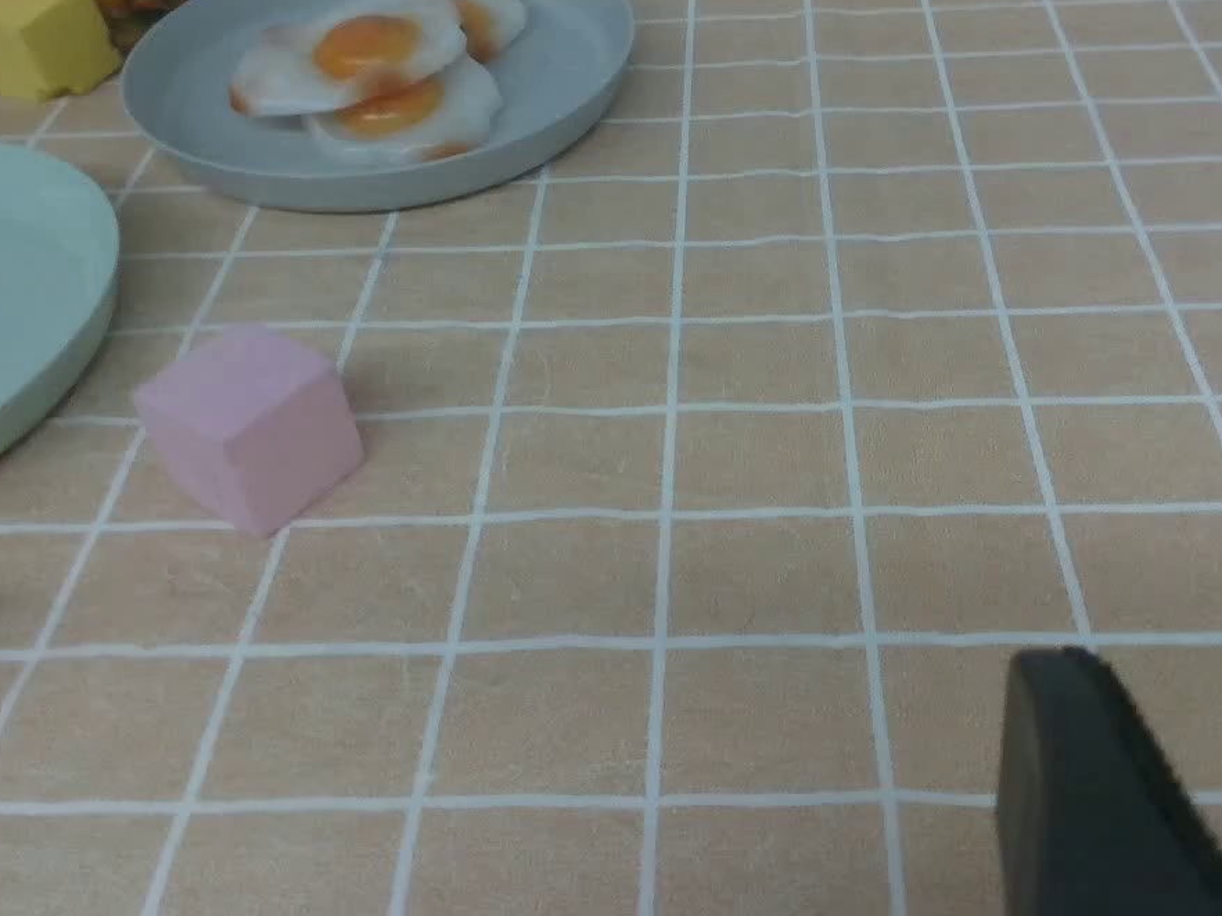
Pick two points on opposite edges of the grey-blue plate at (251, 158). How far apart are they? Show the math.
True size ≈ 18.2 cm
Edges: (133, 119), (633, 33)
Apparent size = sqrt((633 - 133)^2 + (119 - 33)^2) = 507 px
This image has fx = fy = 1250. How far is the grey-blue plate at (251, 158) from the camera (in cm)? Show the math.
Depth = focal length * true size / apparent size = 1250 * 18.2 / 507 = 44.9 cm
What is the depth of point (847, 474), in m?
0.323
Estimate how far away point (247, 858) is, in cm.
25.2
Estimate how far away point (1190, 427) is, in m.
0.330
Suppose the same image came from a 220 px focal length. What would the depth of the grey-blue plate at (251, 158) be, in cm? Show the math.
Depth = focal length * true size / apparent size = 220 * 18.2 / 507 = 7.9 cm
